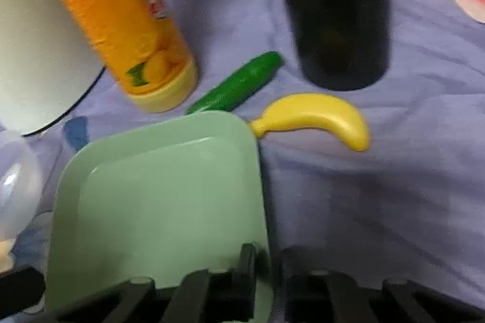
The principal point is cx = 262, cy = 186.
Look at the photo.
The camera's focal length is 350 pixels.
Taking the camera as the origin, where is the toy cucumber? Express it as x, y, z in centimeters along x right, y up, z backward.
(-1.7, 5.5, -22.2)
